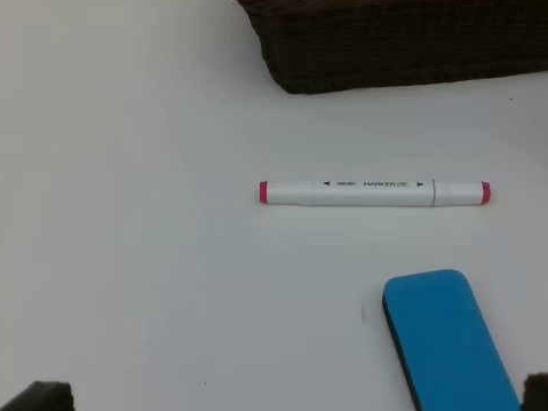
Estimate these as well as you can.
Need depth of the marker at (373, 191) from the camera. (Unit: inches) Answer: 17.7
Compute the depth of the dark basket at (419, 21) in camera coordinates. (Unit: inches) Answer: 18.3
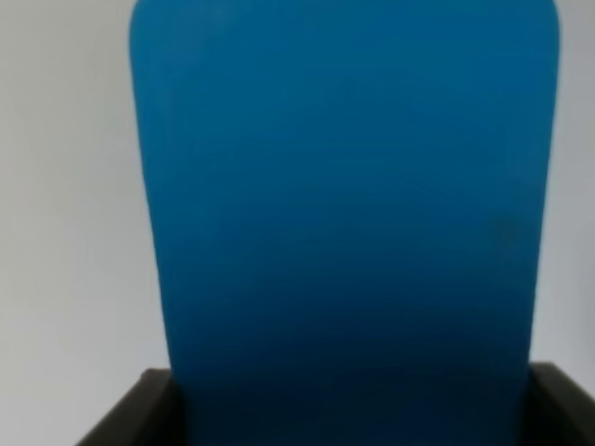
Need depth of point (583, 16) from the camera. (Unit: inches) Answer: 8.7
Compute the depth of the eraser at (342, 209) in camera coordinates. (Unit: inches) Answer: 4.4
